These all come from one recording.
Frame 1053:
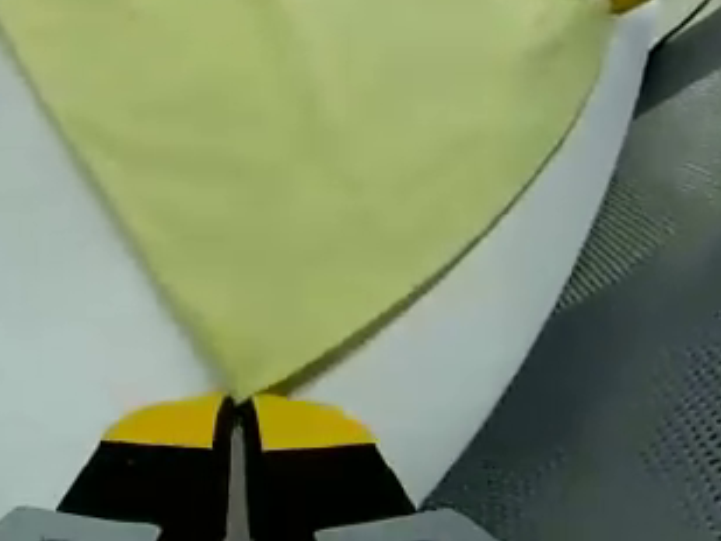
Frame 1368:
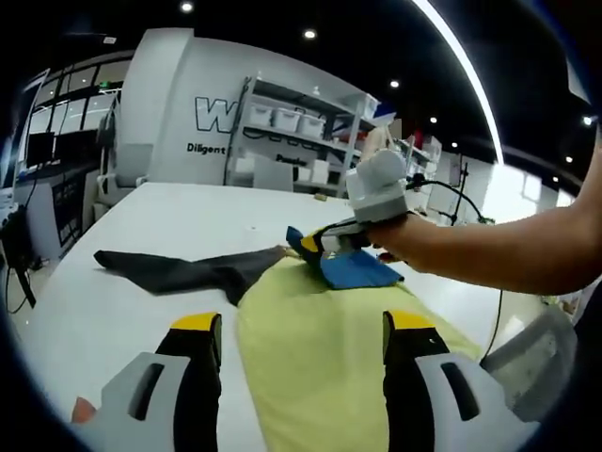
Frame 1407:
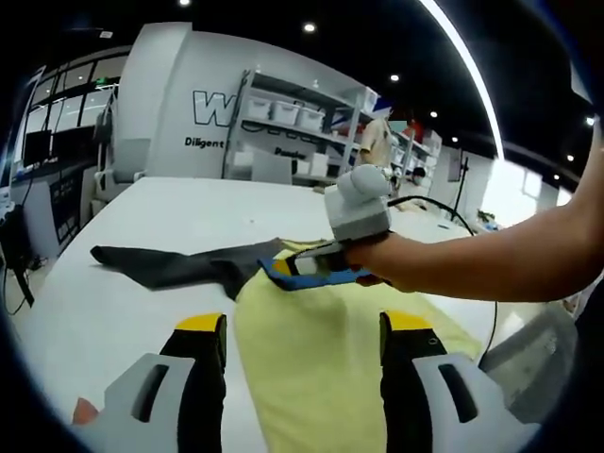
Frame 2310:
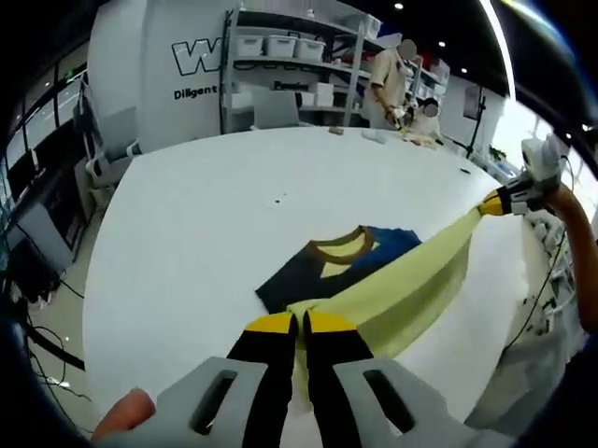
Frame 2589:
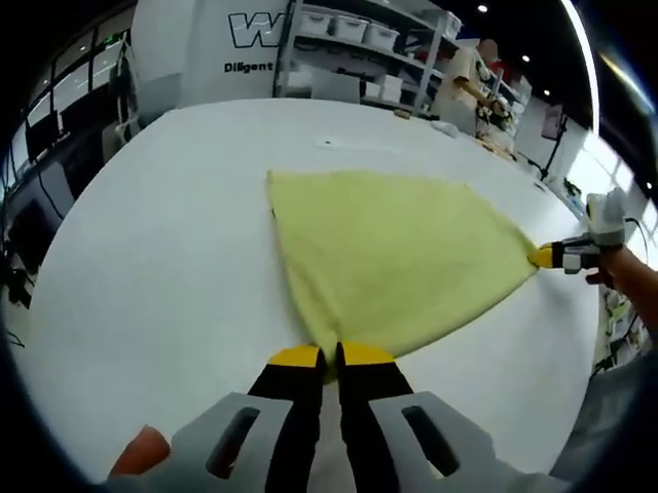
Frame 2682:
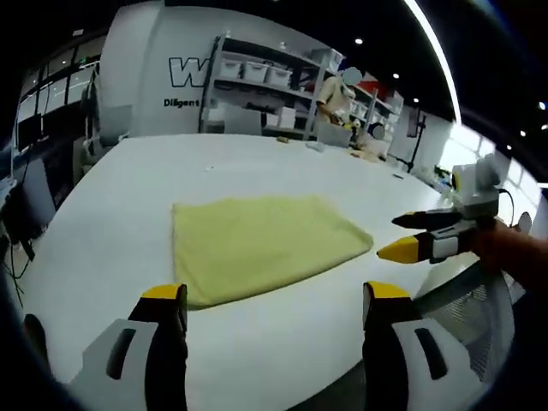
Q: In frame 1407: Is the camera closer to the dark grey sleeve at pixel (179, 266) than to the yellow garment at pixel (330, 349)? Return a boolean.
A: False
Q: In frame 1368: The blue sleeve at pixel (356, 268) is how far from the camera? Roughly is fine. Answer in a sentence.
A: The camera is separated from the blue sleeve at pixel (356, 268) by 431 millimetres.
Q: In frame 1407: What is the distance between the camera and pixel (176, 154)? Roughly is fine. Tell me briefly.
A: In camera coordinates, pixel (176, 154) has a depth of 2015 millimetres.
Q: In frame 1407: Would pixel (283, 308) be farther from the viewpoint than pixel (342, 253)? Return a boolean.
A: True
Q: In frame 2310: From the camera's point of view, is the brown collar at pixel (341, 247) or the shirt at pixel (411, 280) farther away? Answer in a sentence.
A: Of the pair the shirt at pixel (411, 280) and the brown collar at pixel (341, 247), the one farther out is the brown collar.
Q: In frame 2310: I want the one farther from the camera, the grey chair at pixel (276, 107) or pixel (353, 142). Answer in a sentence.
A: Checking the grey chair at pixel (276, 107) against pixel (353, 142), the farther from the camera turns out to be the grey chair at pixel (276, 107).
